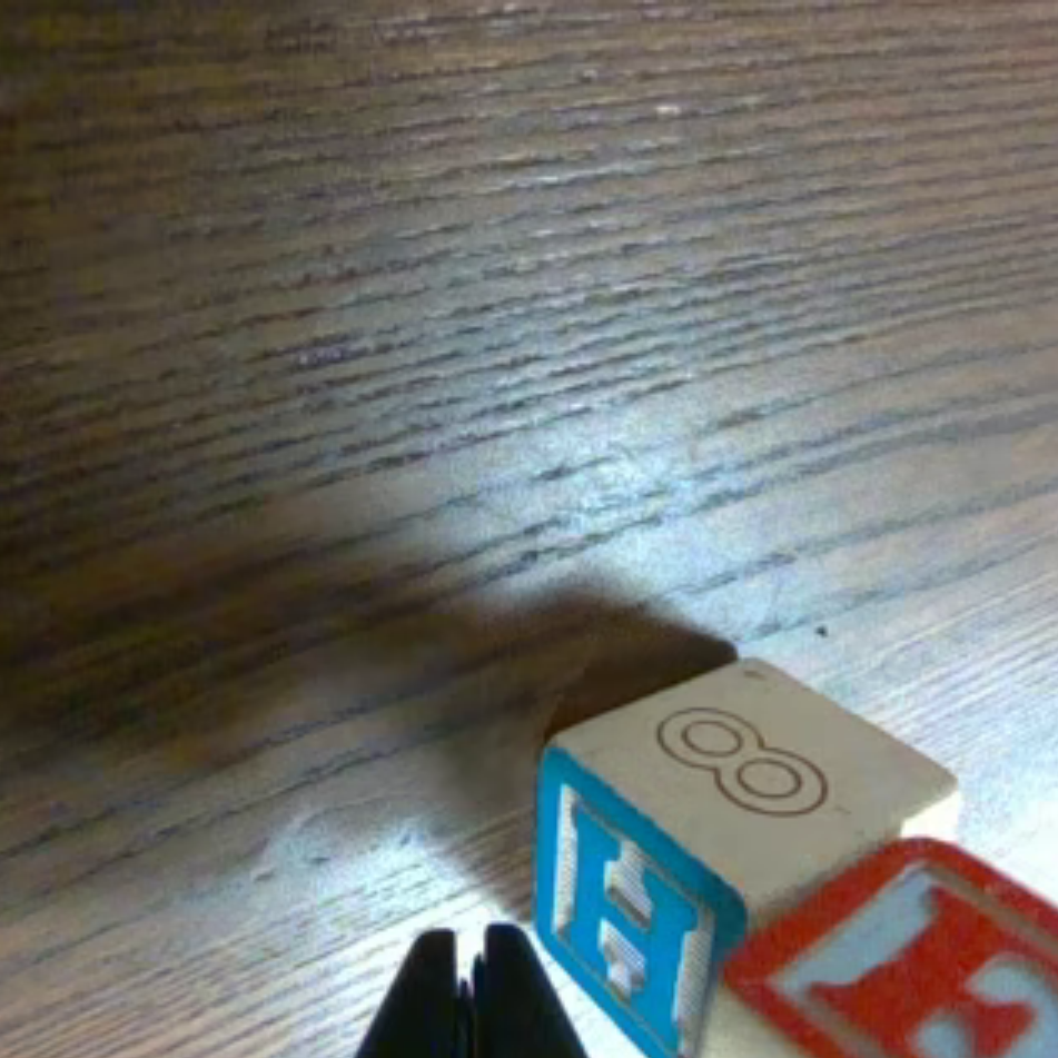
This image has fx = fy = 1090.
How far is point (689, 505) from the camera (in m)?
0.117
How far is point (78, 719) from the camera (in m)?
0.086
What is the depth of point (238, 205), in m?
0.078
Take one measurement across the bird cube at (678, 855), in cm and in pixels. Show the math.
Physical size ~ 4.1 cm
Endpoints: (565, 967), (831, 704)
Size in the image = sqrt((831 - 565)**2 + (967 - 704)**2) = 374 px
